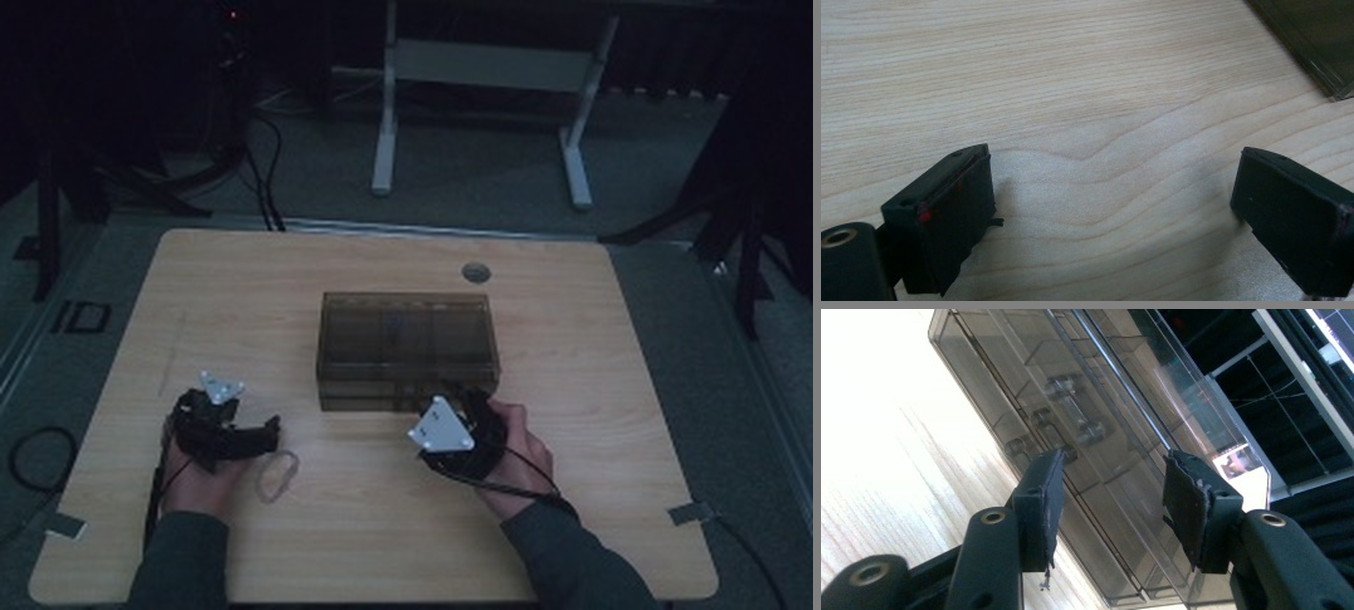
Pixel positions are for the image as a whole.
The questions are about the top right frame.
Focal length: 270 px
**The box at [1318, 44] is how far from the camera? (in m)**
About 0.121 metres

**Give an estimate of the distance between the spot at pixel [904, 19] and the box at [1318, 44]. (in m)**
About 0.197 metres

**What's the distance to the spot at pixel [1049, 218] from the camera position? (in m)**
About 0.095 metres

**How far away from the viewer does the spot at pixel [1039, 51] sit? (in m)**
About 0.130 metres

